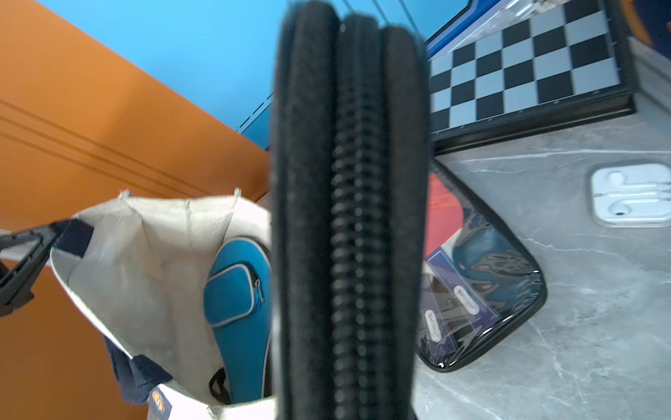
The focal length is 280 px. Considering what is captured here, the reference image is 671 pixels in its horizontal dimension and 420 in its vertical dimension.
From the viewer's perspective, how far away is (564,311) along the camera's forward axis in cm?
28.4

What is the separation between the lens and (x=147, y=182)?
26.72 inches

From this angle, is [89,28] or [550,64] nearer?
[550,64]

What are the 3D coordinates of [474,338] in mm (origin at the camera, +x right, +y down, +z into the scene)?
(161, 138, 315)

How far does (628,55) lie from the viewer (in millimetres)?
286

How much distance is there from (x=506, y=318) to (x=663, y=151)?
8.90 inches

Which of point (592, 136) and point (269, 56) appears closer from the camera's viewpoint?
point (592, 136)

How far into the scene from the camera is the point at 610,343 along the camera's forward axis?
0.837 ft

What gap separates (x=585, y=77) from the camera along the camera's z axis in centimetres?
30.7

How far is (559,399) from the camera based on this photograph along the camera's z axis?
0.265 m

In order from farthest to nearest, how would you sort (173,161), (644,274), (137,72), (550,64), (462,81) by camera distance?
(173,161)
(137,72)
(462,81)
(550,64)
(644,274)

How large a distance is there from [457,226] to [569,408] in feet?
0.653

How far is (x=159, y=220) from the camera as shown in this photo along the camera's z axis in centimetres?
40.2

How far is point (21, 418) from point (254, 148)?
728mm

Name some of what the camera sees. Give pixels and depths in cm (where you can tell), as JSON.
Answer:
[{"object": "navy strap", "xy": [75, 239], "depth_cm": 33.3}, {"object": "white earphone case", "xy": [635, 194], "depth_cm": 26.6}, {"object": "blue paddle case", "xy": [237, 302]}]

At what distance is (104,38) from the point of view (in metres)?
0.442

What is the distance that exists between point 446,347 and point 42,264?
1.529 feet

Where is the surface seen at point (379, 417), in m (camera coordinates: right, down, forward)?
(0.008, 0.033, 0.048)
